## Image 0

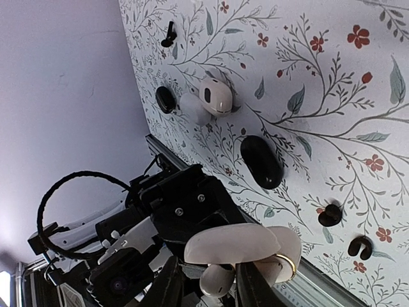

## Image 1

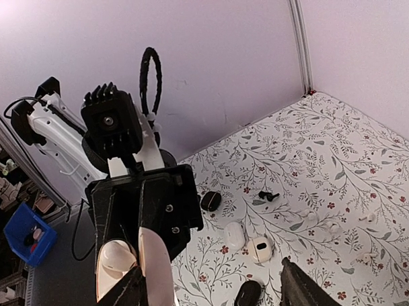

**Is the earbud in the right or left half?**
Left

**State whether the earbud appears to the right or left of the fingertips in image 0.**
Right

